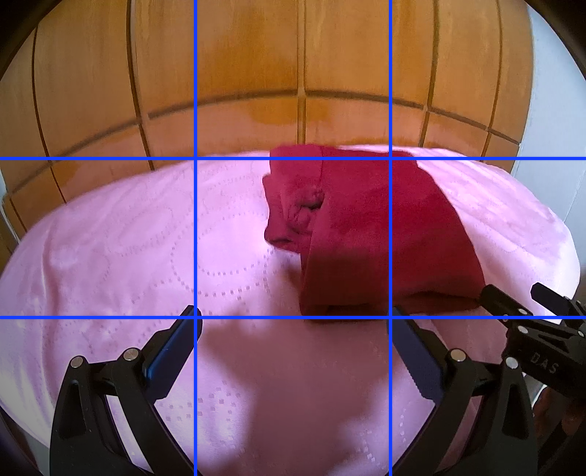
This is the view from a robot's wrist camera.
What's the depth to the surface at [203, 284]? 21.2 cm.
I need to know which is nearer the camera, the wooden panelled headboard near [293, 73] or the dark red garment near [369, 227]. The dark red garment.
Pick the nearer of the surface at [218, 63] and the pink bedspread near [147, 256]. The pink bedspread near [147, 256].
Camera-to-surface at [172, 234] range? 26.9 cm.
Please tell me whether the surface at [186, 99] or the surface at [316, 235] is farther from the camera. The surface at [186, 99].
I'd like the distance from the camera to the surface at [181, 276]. 21.9 cm.
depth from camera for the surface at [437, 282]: 16.5 cm.
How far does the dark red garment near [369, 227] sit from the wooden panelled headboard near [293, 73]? 41.8 cm.
